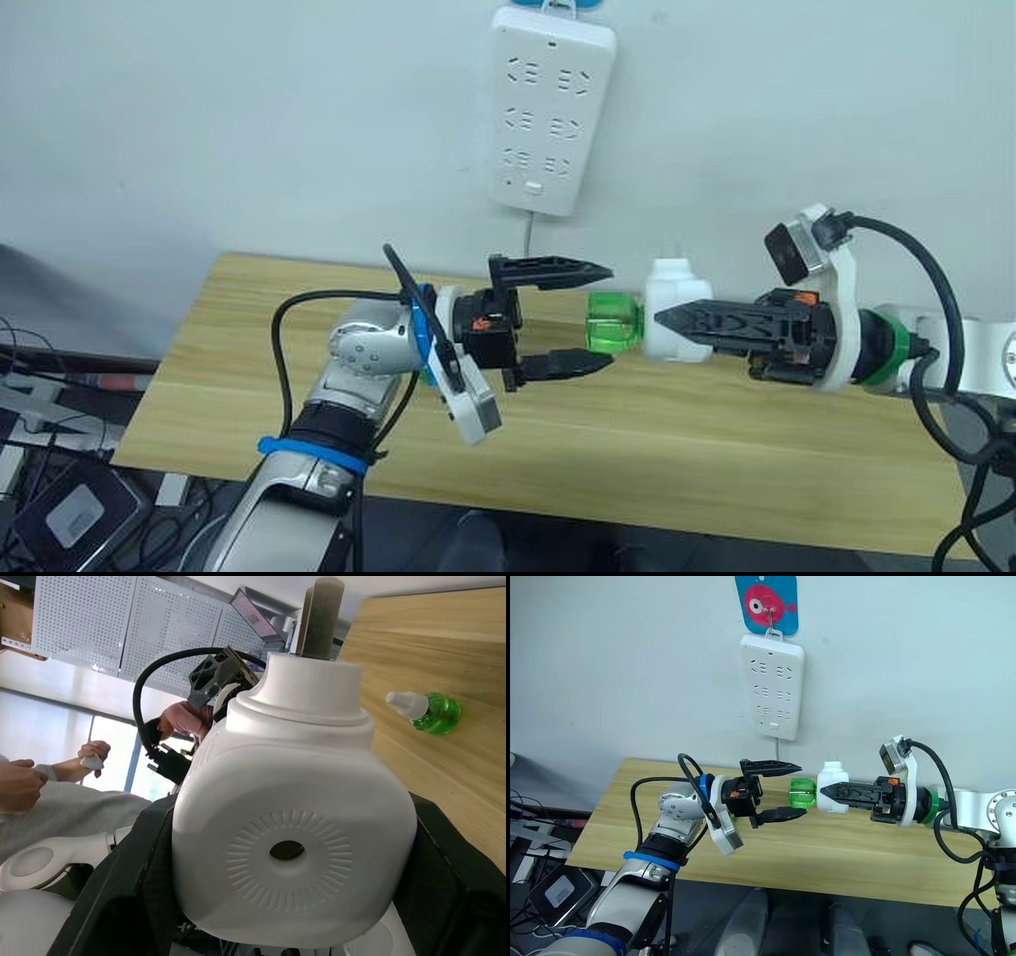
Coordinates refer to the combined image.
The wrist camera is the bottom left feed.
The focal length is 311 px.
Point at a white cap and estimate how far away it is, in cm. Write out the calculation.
Location: (420, 709)
Opposite edges: (393, 691), (425, 713)
Span in the image = sqrt((425 - 393)**2 + (713 - 691)**2) = 39 px
Real span ~ 4.0 cm
Distance = focal length * real span / span in the image = 311 * 4.0 / 39 = 31.9 cm
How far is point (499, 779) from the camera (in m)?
0.275
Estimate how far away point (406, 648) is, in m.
0.429
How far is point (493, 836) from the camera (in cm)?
26.9
